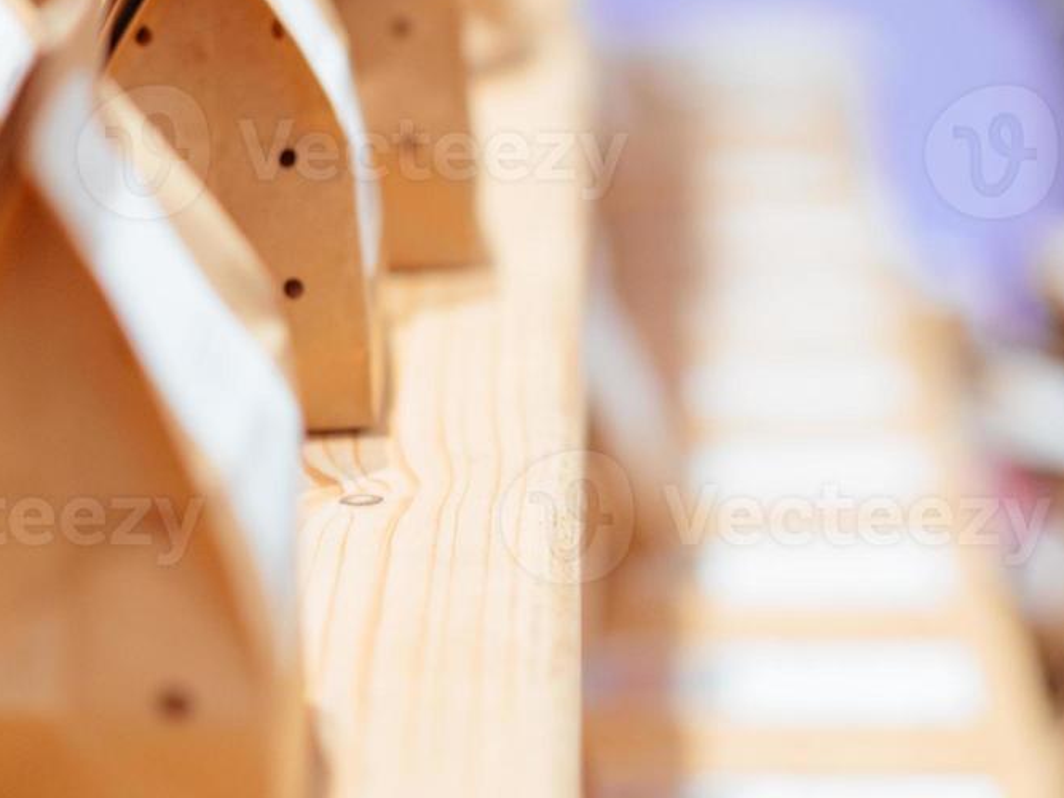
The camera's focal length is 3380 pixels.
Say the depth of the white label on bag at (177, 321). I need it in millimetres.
711 mm from the camera.
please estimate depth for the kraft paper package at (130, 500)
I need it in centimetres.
Roughly 69.1 cm from the viewpoint.
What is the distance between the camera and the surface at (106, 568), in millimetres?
The camera is 692 mm from the surface at (106, 568).
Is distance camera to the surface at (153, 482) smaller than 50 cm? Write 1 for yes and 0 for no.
0
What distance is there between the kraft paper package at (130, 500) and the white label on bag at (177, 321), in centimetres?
I get 4.2 cm.
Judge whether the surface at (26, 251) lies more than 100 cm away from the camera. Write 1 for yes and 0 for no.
0
